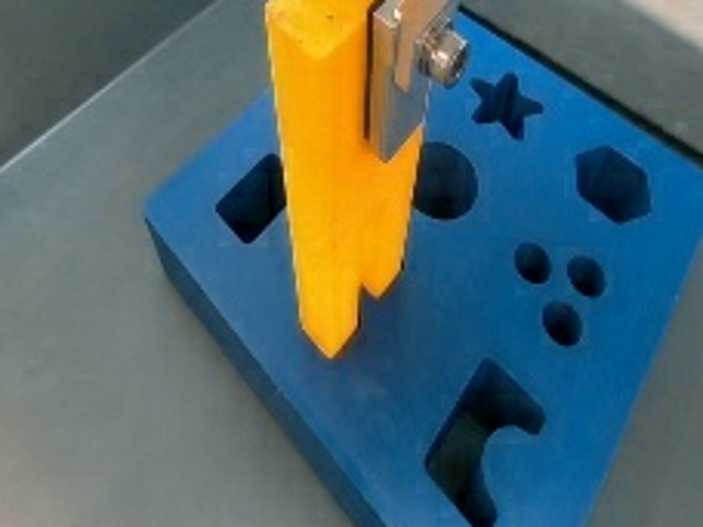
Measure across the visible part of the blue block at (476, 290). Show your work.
Actual size ≈ 24.2 cm
Endpoints: (290, 432), (664, 149)
Size in the image = √((664 − 290)² + (432 − 149)²) = 469 px
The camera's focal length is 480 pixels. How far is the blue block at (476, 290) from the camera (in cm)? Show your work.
Depth = focal length × actual size / size in the image = 480 × 24.2 / 469 = 24.8 cm
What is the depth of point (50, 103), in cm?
35.0
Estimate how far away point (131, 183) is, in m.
0.331
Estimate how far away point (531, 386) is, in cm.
21.2
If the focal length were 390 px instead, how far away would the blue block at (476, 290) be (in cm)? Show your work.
Depth = focal length × actual size / size in the image = 390 × 24.2 / 469 = 20.1 cm
